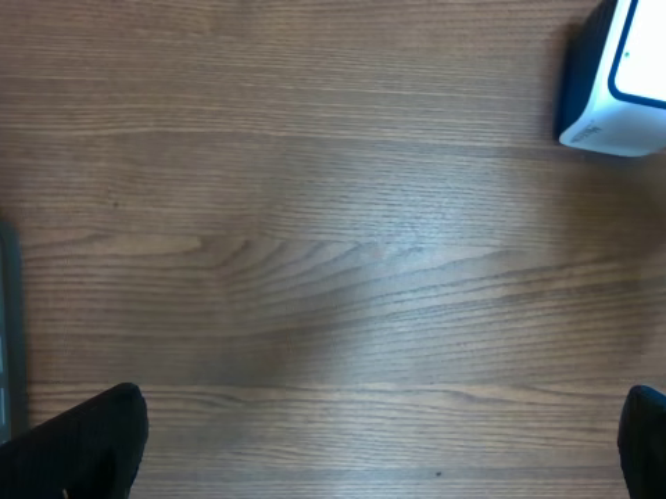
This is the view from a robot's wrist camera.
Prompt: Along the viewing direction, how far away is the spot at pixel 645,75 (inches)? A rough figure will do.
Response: 13 inches

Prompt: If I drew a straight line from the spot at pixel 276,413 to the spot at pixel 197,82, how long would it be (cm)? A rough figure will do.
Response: 29 centimetres

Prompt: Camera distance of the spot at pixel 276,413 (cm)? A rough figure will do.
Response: 38 centimetres

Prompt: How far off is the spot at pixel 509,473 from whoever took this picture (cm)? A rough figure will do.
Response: 38 centimetres

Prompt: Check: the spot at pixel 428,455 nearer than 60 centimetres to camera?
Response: yes

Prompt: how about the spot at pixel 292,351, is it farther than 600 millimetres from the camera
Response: no

